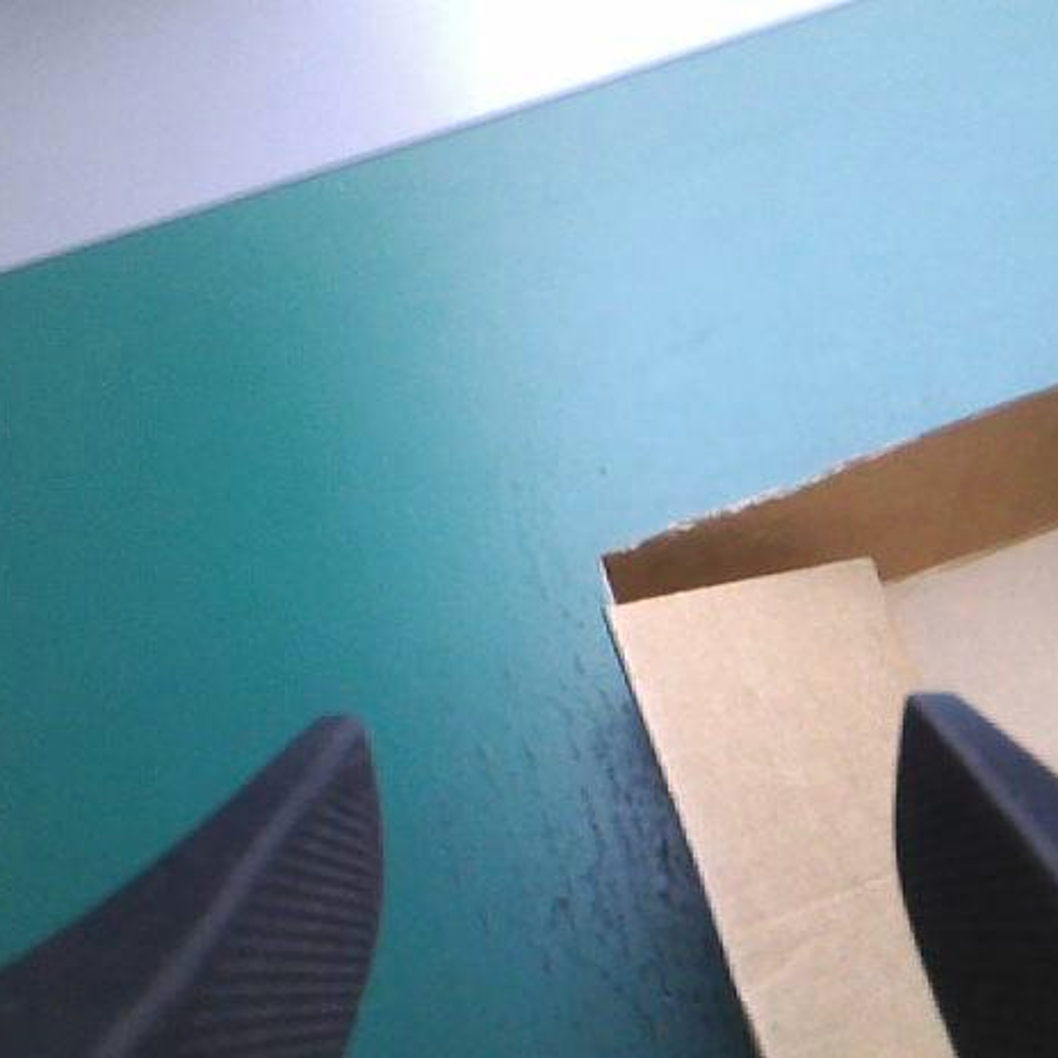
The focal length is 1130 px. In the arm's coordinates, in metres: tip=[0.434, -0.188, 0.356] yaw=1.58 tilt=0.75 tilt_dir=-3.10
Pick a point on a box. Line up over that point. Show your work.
Box: pixel (1050, 559)
Where the gripper would land: (665, 901)
Offset right in the picture: about 0.147 m
Offset up in the picture: about 0.115 m
Picture right, in the arm's axes = (cos(yaw), sin(yaw)) = (cos(1.58), sin(1.58)) = (-0.009, 1.000)
Picture up, in the arm's axes = (-sin(yaw), cos(yaw)) = (-1.000, -0.009)
Move = offset right * picture right + offset up * picture up = 0.147 * (-0.009, 1.000) + 0.115 * (-1.000, -0.009) = (-0.116, 0.146) m
Goal = tip + move = (0.434, -0.188) + (-0.116, 0.146) = (0.318, -0.042) m
Distance to move = sqrt((-0.116)^2 + 0.146^2) = 0.186 m
Already lined up (within 0.02 m)? 0.186 >= 0.02, so no
